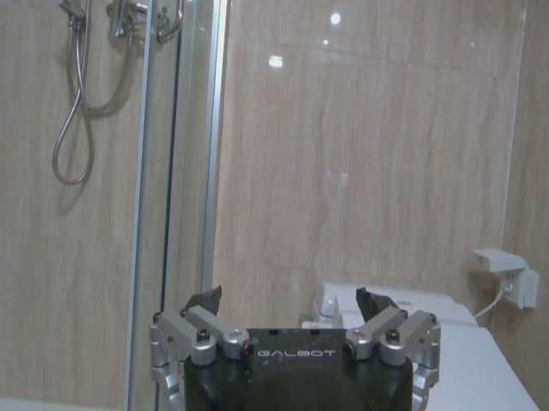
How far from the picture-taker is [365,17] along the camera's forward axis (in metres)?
0.96

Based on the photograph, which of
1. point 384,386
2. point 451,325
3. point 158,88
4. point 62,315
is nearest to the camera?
point 384,386

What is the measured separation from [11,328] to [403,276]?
1.25 m

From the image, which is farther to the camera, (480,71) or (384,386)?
(480,71)

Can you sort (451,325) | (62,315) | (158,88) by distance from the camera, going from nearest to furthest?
(158,88) → (451,325) → (62,315)

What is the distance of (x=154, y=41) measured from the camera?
514 millimetres

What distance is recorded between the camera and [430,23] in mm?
964

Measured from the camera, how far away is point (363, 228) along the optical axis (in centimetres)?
95.5

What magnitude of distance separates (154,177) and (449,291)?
972mm

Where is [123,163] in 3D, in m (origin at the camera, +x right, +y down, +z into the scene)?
(-0.477, -0.099, 0.897)

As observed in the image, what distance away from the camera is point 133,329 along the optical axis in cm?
51.2

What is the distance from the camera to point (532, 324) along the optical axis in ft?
2.84

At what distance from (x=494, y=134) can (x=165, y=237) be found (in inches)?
42.93

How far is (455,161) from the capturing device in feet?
3.17

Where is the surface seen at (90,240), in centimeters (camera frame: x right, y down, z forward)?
(-57.8, 8.2, 88.5)

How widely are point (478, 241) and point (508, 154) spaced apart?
0.828 feet

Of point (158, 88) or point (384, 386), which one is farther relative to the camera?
point (158, 88)

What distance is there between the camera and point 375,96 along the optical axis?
958mm

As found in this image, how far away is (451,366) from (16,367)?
3.959 feet

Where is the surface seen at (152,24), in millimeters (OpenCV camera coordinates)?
(-219, -243, 508)

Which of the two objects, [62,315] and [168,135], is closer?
[168,135]

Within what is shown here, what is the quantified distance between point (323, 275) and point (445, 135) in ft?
1.82

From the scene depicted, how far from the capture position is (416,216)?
960 millimetres
